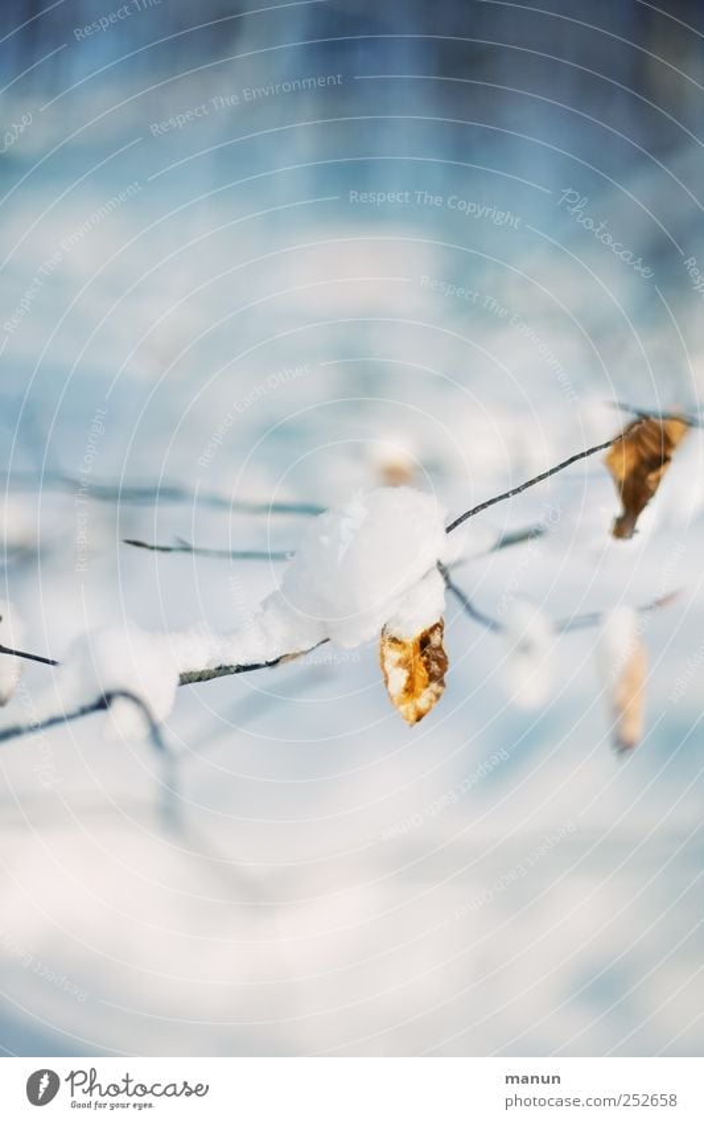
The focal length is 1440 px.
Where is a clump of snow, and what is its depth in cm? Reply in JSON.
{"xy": [363, 562], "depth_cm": 55.2}
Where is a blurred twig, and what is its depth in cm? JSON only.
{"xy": [209, 551], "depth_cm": 55.7}
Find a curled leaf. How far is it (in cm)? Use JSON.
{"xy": [641, 465], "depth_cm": 55.9}
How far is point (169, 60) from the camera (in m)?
0.56
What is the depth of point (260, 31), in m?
0.56
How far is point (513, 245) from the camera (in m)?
0.56
